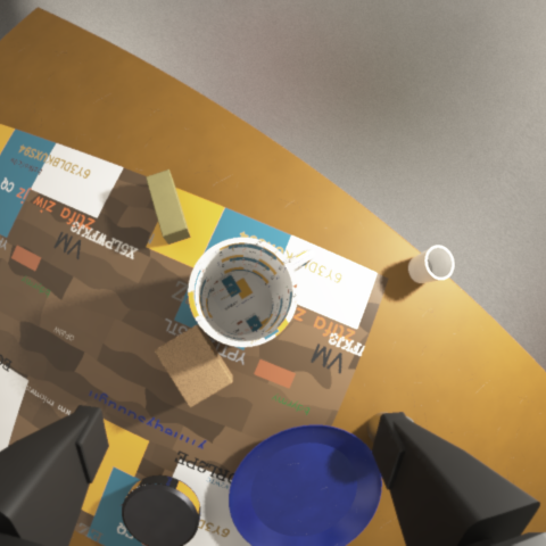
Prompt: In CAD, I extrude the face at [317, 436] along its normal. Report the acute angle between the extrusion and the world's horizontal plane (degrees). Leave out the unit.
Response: 59

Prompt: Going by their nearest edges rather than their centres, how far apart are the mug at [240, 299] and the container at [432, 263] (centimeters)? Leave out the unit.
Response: 13.1

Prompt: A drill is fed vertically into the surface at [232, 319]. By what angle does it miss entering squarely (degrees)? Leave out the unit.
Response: 0

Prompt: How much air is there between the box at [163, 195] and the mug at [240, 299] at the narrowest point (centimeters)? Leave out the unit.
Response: 4.9

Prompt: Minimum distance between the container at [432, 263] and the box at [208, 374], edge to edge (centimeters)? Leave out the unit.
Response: 23.4

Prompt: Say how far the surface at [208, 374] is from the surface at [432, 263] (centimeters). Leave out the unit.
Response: 29.0

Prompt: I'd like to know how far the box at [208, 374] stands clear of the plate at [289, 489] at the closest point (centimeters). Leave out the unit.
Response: 7.4

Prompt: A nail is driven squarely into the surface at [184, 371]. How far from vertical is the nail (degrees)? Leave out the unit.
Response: 0

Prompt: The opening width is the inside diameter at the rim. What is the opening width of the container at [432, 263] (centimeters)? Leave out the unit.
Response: 3.5

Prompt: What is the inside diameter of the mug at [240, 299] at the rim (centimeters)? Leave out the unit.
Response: 7.9

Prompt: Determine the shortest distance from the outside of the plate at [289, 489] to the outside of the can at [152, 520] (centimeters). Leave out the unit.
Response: 3.3

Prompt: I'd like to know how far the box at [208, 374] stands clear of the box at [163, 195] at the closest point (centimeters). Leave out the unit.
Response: 9.6

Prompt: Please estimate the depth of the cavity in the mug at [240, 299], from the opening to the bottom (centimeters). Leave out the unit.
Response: 11.1

